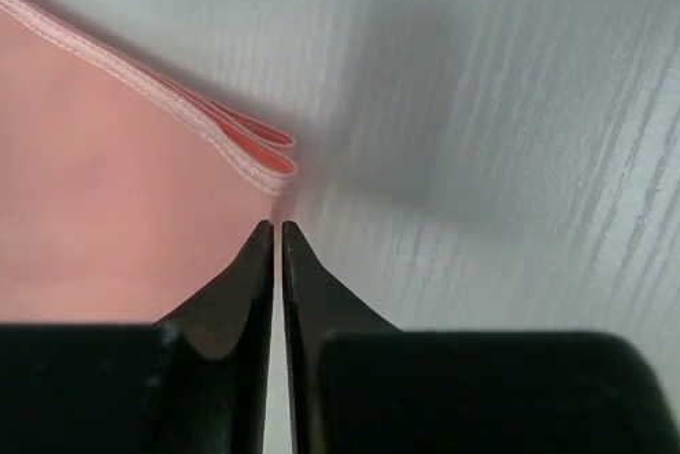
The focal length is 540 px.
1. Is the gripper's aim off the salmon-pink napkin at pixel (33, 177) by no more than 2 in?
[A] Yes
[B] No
B
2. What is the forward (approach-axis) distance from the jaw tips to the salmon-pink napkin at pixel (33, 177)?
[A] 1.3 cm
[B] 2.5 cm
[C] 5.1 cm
C
